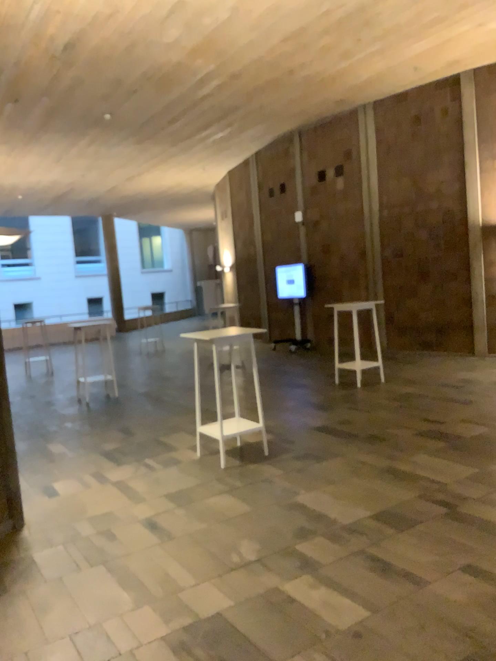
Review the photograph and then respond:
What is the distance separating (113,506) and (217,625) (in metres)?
1.76

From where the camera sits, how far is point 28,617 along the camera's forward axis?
2.84 meters

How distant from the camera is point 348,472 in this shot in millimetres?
4449

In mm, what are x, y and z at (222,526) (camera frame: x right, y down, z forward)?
(-163, 1341, 3664)

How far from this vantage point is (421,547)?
3186mm

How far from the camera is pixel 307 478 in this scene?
14.5 ft

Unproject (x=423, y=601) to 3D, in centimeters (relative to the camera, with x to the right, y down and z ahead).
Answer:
(85, 134, 267)

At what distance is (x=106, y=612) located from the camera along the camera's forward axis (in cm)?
283

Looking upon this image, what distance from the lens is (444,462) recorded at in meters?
4.52

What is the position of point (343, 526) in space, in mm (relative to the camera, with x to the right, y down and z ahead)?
(611, 1286, 3514)

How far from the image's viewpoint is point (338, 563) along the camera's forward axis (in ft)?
10.1

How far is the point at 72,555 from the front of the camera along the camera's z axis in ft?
11.4

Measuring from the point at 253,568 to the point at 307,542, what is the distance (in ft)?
1.34

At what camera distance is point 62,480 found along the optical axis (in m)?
4.80
